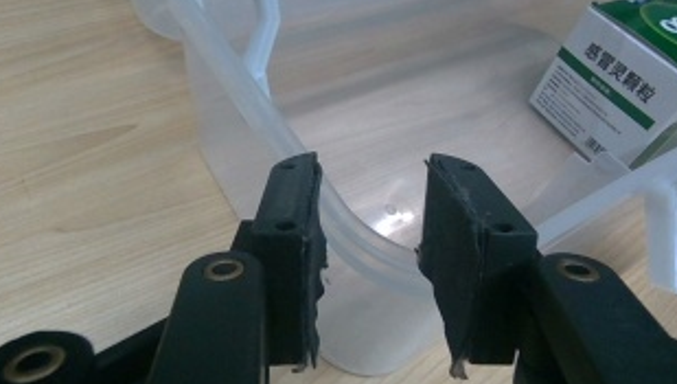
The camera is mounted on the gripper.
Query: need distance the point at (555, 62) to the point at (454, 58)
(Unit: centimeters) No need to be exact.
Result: About 7 centimeters apart.
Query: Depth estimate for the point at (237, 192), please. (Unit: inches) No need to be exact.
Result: Maybe 9 inches.
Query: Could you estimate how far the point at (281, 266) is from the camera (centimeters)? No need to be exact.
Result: That's 8 centimeters.
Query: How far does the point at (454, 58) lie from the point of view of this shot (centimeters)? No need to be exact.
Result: Depth: 35 centimeters.
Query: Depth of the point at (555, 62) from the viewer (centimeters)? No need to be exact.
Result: Maybe 30 centimeters.
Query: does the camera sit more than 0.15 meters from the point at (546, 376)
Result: Nope.
